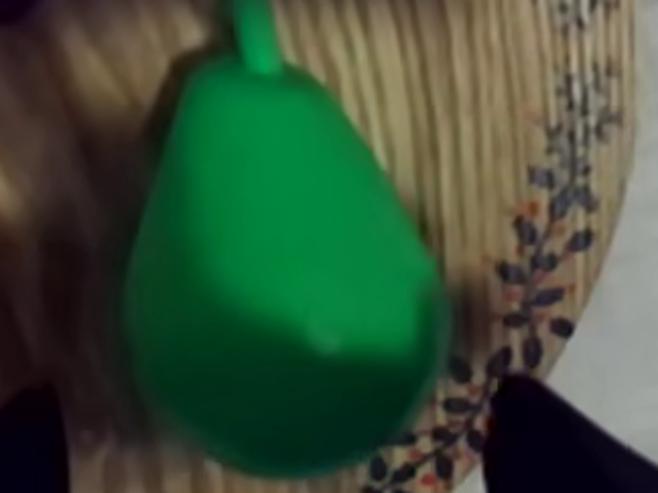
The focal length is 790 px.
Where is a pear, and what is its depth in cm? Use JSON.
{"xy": [287, 307], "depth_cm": 13.3}
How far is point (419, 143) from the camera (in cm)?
18.6
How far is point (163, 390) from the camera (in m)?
0.146
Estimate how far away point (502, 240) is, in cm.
19.0
